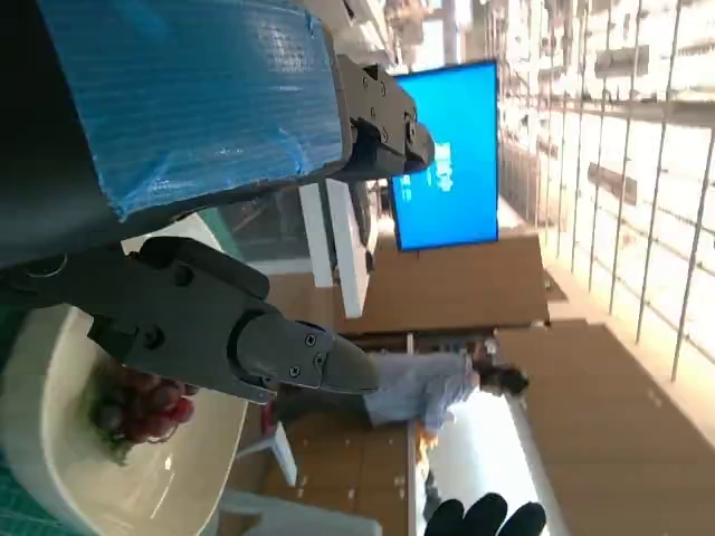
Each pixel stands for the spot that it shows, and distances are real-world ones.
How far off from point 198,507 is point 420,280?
3.72 metres

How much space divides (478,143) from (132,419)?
1.24 metres

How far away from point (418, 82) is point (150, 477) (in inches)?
47.16

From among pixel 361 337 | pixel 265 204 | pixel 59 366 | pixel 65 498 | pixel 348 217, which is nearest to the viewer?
pixel 65 498

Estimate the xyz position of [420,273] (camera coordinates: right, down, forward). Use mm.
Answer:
(598, 21, 4063)

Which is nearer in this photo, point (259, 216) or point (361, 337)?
point (259, 216)

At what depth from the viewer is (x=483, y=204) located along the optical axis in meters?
1.41

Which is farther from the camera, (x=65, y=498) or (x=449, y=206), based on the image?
(x=449, y=206)

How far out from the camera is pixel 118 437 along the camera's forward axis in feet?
1.04

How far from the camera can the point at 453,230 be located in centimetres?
145.6

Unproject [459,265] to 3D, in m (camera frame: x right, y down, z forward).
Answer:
(0.958, -0.051, 4.053)

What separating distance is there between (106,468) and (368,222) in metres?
1.26

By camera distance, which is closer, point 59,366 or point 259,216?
point 59,366

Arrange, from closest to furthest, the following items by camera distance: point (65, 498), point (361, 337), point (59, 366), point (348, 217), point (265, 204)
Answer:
point (65, 498) → point (59, 366) → point (348, 217) → point (265, 204) → point (361, 337)

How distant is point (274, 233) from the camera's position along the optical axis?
5.396 ft

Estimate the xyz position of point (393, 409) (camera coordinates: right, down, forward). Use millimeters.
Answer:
(216, 791, 2500)

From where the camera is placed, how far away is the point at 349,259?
1.31 meters

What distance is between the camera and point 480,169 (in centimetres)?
135.3

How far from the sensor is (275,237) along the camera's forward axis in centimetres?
164.8

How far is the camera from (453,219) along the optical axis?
1441 mm

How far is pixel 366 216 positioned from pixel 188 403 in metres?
1.21

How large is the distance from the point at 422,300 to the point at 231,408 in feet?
11.54

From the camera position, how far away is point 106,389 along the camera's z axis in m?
0.32
